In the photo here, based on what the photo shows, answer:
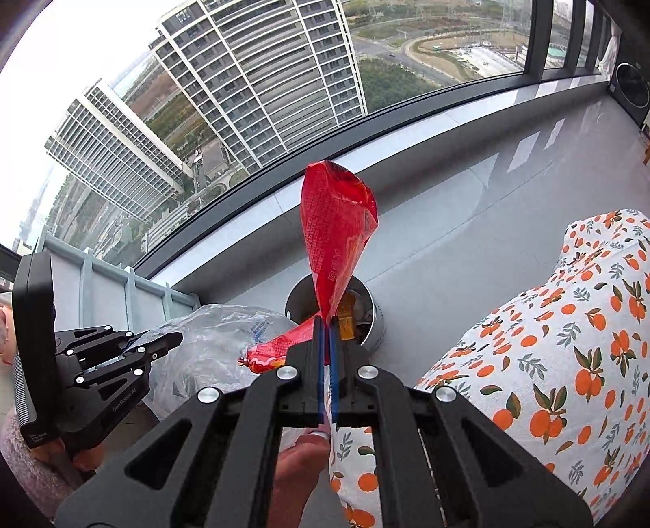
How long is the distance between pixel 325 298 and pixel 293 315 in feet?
1.754

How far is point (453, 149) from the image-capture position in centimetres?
87.4

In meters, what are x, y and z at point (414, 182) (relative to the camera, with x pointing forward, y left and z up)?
(0.927, -0.366, 0.322)

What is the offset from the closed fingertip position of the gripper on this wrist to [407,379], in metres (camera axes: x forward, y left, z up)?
(0.557, -0.259, -0.325)

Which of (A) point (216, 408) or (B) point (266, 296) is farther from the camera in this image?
(B) point (266, 296)

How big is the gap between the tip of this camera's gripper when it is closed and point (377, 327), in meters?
0.563

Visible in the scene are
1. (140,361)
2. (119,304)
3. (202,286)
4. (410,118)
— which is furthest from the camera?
(202,286)

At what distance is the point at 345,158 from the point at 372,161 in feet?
0.326

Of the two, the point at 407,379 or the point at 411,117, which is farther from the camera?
the point at 411,117

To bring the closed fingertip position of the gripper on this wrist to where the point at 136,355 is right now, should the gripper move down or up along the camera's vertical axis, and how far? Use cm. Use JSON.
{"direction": "down", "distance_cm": 3.7}

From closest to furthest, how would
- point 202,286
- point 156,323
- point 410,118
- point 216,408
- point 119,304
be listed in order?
point 216,408 < point 119,304 < point 156,323 < point 410,118 < point 202,286

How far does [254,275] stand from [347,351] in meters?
0.926

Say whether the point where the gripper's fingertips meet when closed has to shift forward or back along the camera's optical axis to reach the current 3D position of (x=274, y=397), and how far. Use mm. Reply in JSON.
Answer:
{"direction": "back", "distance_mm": 61}

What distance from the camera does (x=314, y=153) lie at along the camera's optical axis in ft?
2.769

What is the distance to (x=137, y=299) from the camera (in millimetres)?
642

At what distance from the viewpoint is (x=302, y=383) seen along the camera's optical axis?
8.0 centimetres

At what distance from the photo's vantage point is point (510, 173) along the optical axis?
830 mm

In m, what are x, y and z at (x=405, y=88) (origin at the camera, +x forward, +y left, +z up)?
(0.827, -0.344, 0.737)

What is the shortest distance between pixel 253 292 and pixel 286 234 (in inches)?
10.27

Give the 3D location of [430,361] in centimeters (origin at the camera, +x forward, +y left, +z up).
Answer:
(68.7, -33.3, -30.8)

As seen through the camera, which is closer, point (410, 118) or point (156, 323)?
point (156, 323)

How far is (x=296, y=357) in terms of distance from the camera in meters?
0.094

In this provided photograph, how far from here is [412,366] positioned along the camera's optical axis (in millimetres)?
698

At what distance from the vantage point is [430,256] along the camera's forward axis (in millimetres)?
810

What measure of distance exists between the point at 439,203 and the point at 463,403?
3.097ft

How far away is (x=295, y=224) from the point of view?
2.943 feet

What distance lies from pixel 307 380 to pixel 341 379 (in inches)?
0.48
